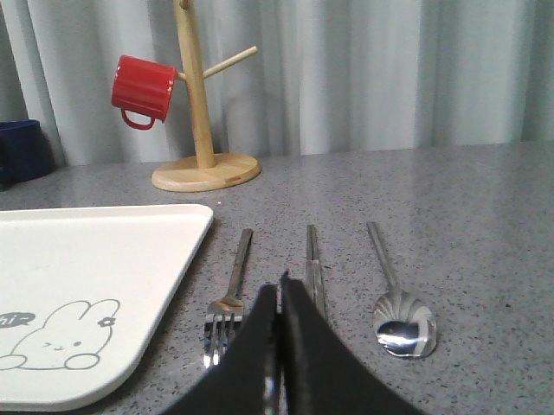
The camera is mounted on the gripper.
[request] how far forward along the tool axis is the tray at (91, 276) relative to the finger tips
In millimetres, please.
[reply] Still 208 mm.
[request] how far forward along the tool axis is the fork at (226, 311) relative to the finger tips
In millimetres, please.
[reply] Still 125 mm.
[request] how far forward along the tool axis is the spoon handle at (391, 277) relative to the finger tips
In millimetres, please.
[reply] Still 182 mm.
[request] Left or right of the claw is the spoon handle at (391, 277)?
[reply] Right, as far as I can tell.
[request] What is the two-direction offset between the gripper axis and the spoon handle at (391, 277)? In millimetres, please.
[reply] You'd move 84 mm to the right and 97 mm down.
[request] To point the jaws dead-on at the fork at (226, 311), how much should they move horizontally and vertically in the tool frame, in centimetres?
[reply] In gripper coordinates, pointing the fingers straight at the fork at (226, 311) calls for a shift of 3.4 cm to the left and 8.8 cm down.
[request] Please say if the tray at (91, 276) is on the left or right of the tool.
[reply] Should be left.
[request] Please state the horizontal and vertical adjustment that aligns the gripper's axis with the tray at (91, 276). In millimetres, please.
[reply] To center the tray at (91, 276) on the tool axis, the gripper moves 154 mm to the left and 113 mm down.
